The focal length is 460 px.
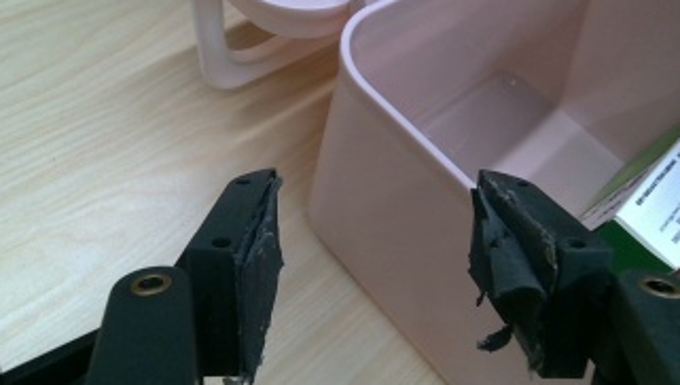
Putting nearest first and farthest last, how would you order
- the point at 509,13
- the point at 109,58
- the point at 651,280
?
the point at 651,280 → the point at 509,13 → the point at 109,58

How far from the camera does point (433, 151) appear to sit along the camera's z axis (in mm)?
133

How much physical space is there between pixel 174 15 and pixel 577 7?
0.258 metres

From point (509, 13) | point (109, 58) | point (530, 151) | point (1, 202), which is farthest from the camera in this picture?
point (530, 151)

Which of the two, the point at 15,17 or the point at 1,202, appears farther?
the point at 15,17

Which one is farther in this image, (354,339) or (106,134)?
(106,134)

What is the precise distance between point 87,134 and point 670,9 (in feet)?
1.071

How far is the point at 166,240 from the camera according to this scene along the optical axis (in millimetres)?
234

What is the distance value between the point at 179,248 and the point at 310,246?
0.221ft

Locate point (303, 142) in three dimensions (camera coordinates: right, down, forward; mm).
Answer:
(-22, -30, 278)

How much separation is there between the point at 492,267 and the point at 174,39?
278 millimetres

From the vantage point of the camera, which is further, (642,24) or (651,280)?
(642,24)

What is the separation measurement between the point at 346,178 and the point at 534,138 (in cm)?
18.4

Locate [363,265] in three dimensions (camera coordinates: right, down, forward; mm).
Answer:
(11, 35, 219)

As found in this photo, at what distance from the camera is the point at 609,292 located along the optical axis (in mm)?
72

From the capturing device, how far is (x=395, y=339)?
0.761ft

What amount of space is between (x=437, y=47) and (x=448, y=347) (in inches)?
5.56

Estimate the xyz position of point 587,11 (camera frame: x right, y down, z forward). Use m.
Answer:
(0.150, -0.110, 0.275)

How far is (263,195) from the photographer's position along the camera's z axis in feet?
0.306

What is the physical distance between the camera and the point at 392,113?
0.137 metres

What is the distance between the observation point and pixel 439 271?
169mm

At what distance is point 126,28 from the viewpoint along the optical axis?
0.294m

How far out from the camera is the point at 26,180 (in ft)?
0.768
